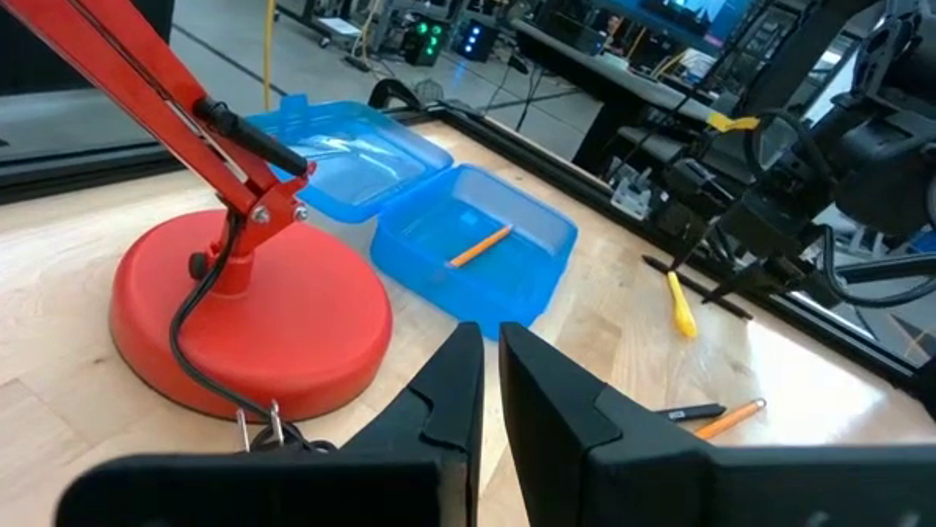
**Question:** Printed on a clear overhead transparency and flipped over, which side of the black pen at (701, 411) would the orange pencil at (499, 236) show up on, left or right?
**Answer:** Right

**Question:** Using pixel coordinates with the origin at the top-left corner, does the black pen at (701, 411) have a larger x value than the orange pencil at (499, 236)?
**Answer:** Yes

**Question:** If a printer prints this photo starting from its top edge, which of the black pen at (701, 411) or the orange pencil at (499, 236) gets printed first?
**Answer:** The orange pencil

